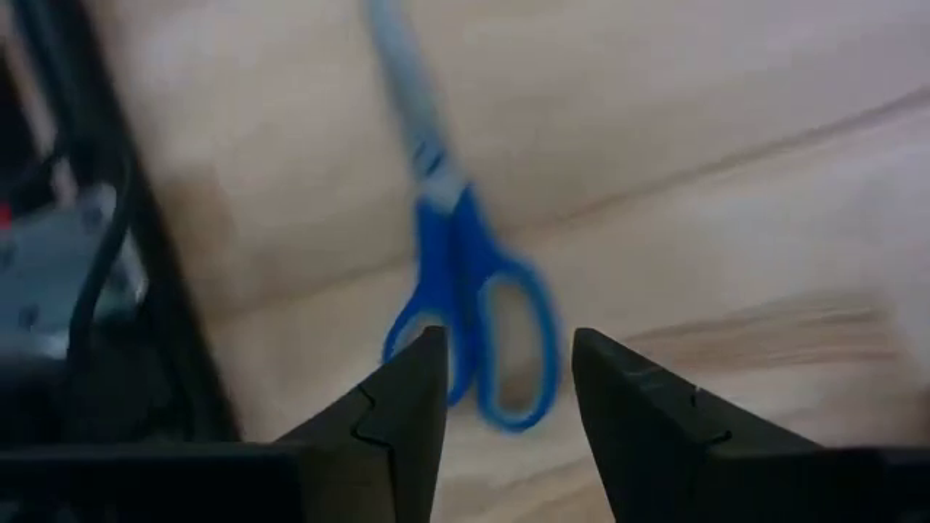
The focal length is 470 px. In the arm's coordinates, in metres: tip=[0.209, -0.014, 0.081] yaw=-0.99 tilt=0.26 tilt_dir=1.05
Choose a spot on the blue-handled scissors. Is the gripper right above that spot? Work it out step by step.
Blue-handled scissors: at (464, 276)
Spot straight below the gripper: (519, 287)
Error right in the picture ~ -0.021 m
Error up in the picture ~ 0.006 m
Picture right, in the arm's axes = (cos(yaw), sin(yaw)) = (cos(-0.99), sin(-0.99)) = (0.549, -0.836)
Picture up, in the arm's axes = (-sin(yaw), cos(yaw)) = (0.836, 0.549)
Move = error right * picture right + error up * picture up = -0.021 * (0.549, -0.836) + 0.006 * (0.836, 0.549) = (-0.007, 0.021) m
Goal = tip + move = (0.209, -0.014) + (-0.007, 0.021) = (0.202, 0.007) m
Length of the move = sqrt((-0.007)**2 + 0.021**2) = 0.022 m
Lined up (within 0.02 m)? 0.022 >= 0.02, so no
